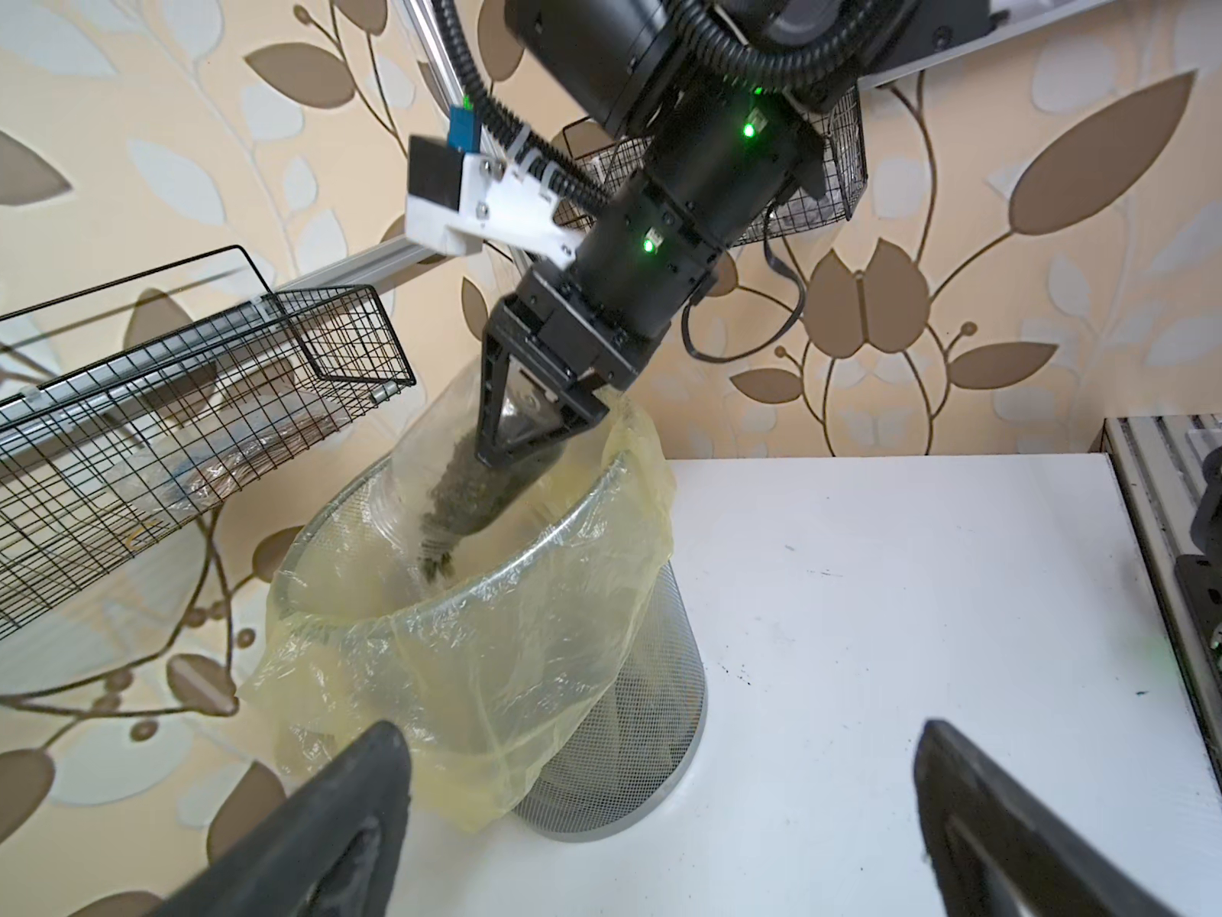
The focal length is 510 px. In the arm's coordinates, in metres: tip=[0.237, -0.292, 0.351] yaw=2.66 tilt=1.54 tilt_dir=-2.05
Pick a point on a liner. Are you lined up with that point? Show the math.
Liner: at (484, 633)
Where the gripper would land, going straight down: below the image
Offset right in the image ≈ -0.119 m
Offset up in the image ≈ 0.130 m
Image right, in the arm's axes = (cos(yaw), sin(yaw)) = (cos(2.66), sin(2.66)) = (-0.886, 0.463)
Image up, in the arm's axes = (-sin(yaw), cos(yaw)) = (-0.463, -0.886)
Move = offset right · image right + offset up · image up = -0.119 · (-0.886, 0.463) + 0.130 · (-0.463, -0.886) = (0.045, -0.170) m
Goal = tip + move = (0.237, -0.292) + (0.045, -0.170) = (0.282, -0.462) m
Distance to move = √(0.045² + (-0.170)²) = 0.176 m
Lined up (within 0.02 m)? 0.176 ≥ 0.02, so no
